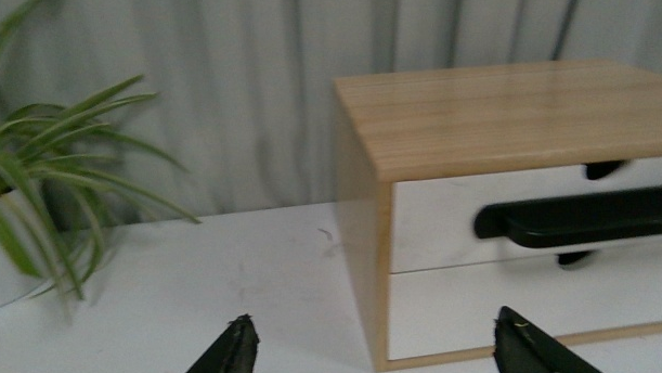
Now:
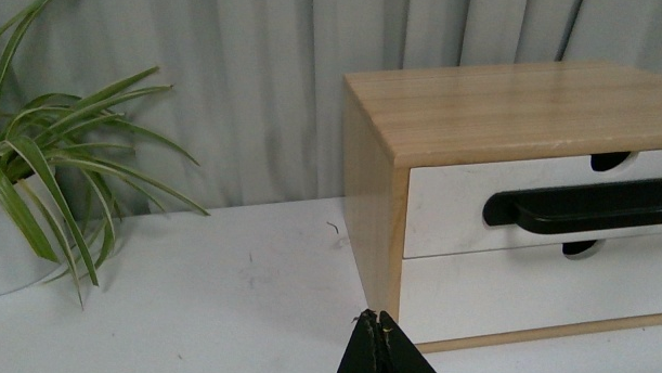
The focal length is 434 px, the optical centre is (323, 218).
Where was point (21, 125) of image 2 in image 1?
[3, 137]
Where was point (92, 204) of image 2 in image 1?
[81, 214]
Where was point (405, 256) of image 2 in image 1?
[393, 271]
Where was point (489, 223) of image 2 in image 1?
[479, 236]
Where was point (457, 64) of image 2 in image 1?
[450, 65]
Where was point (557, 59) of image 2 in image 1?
[552, 57]
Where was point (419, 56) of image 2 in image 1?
[411, 58]
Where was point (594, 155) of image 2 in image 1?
[587, 164]
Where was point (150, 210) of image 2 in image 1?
[140, 219]
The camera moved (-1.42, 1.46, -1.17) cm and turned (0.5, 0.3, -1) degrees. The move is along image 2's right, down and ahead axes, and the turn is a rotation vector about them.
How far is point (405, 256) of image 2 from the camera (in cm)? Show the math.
Same point in image 1: (393, 271)
Lens distortion: small
Without the rotation = (393, 271) rotated by (-0.5, -0.3, 1) degrees = (390, 276)
Parallax in y = 276 - 256 = 20 px
Pixels from centre = 276 - 218 = 58 px
Depth = (focal length · move down - pixels from centre · move ahead) / parallax = (434 · 1.46 - 58 · (-1.17)) / 20 = (633.64 - (-67.86)) / 20 = 701.5 / 20 = 35.1 cm
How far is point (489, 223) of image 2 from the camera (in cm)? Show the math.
Same point in image 1: (479, 236)
Lens distortion: small
Without the rotation = (479, 236) rotated by (-0.5, -0.3, 1) degrees = (476, 242)
Parallax in y = 242 - 223 = 19 px
Pixels from centre = 242 - 218 = 24 px
Depth = (focal length · move down - pixels from centre · move ahead) / parallax = (434 · 1.46 - 24 · (-1.17)) / 19 = (633.64 - (-28.08)) / 19 = 661.72 / 19 = 34.8 cm
